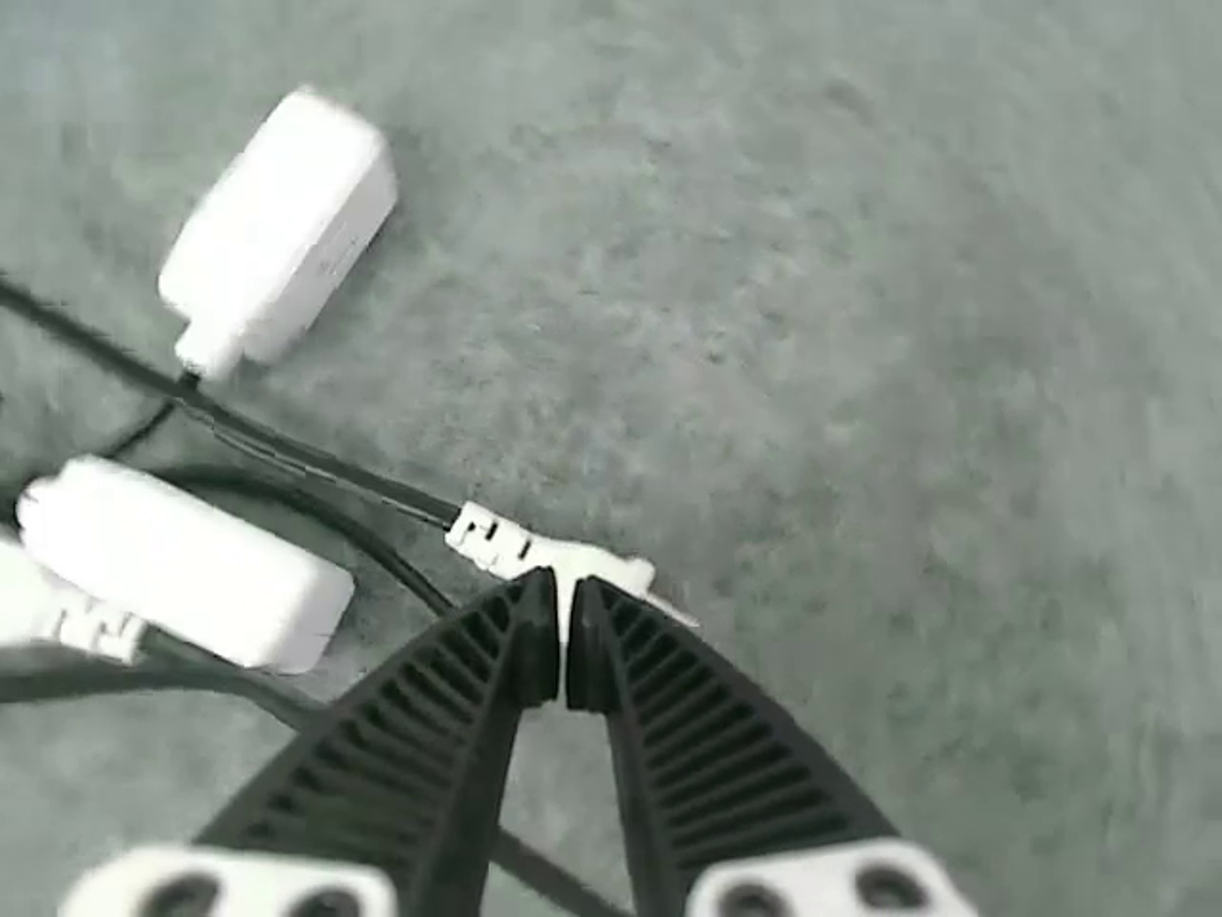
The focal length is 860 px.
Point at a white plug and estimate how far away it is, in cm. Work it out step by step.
Pixel: (277, 234)
Edge pixels: (184, 364), (358, 118)
Apparent size = √((358 - 184)² + (364 - 118)²) = 301 px
Real size ≈ 6.1 cm
Depth = focal length × real size / apparent size = 860 × 6.1 / 301 = 17.4 cm
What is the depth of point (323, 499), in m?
0.188
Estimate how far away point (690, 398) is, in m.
0.198
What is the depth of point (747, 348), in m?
0.202
